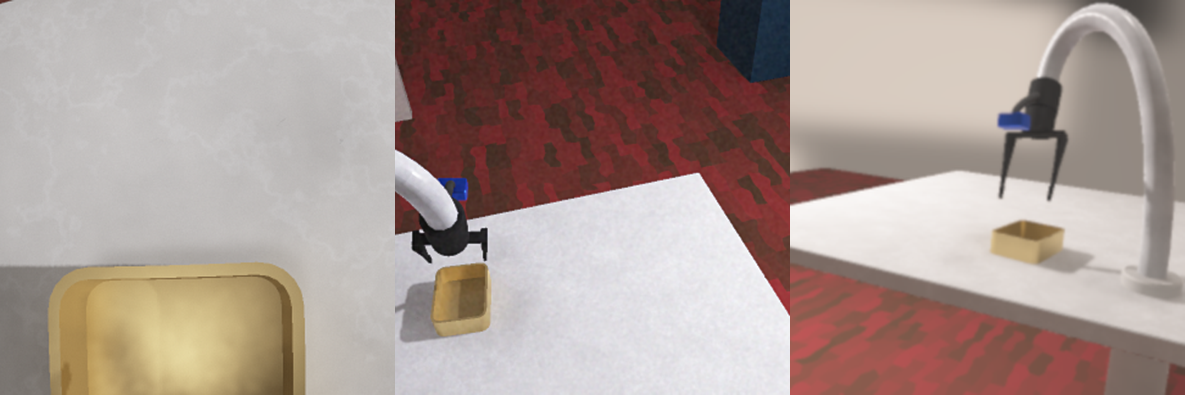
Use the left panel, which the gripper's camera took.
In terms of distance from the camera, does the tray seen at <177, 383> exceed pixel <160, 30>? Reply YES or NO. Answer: NO
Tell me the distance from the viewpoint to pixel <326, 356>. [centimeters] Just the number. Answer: 20.3
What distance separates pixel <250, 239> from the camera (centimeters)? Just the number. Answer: 21.5
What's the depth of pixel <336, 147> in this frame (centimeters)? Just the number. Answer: 22.0
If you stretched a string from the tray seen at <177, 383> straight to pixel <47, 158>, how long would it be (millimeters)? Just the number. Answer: 124
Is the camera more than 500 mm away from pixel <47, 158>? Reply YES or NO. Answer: NO
